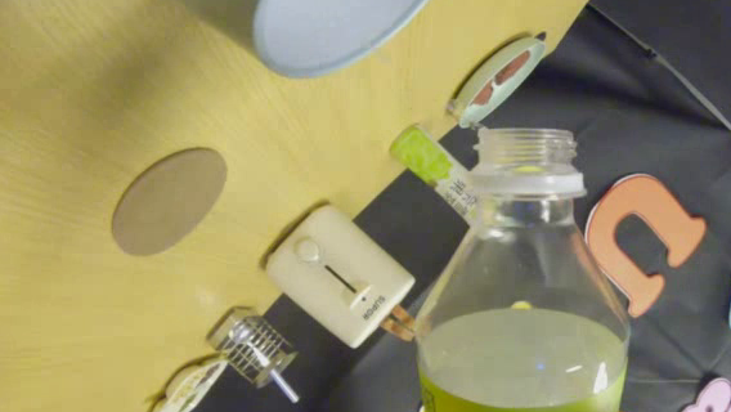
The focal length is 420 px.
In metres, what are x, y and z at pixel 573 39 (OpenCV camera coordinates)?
(0.462, -0.494, 0.858)

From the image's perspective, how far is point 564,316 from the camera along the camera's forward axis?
0.281 ft

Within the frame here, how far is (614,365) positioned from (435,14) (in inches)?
15.31

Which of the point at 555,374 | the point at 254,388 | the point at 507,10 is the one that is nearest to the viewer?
the point at 555,374

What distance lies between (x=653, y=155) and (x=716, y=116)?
29.7 centimetres

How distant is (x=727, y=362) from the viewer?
2.360 feet

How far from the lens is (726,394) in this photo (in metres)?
0.70

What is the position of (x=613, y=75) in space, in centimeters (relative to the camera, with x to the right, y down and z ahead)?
(56.6, -39.3, 83.9)

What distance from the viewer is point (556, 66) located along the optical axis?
0.85 meters

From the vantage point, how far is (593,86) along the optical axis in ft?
2.75

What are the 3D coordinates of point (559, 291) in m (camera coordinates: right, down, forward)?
(0.045, 0.023, 0.088)

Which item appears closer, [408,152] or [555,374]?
[555,374]

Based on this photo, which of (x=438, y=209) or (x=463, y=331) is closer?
(x=463, y=331)

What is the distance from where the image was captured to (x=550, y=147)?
3.70 inches

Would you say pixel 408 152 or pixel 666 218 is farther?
pixel 666 218

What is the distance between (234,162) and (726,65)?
106.4 centimetres

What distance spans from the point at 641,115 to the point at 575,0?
0.42m

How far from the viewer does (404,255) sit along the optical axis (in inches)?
31.20

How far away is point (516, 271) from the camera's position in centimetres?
9.4

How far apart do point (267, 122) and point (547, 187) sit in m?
0.30

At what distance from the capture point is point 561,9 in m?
0.59

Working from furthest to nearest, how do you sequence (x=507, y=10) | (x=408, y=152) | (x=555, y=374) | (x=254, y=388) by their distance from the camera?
1. (x=254, y=388)
2. (x=408, y=152)
3. (x=507, y=10)
4. (x=555, y=374)

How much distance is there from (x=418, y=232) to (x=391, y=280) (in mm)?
322
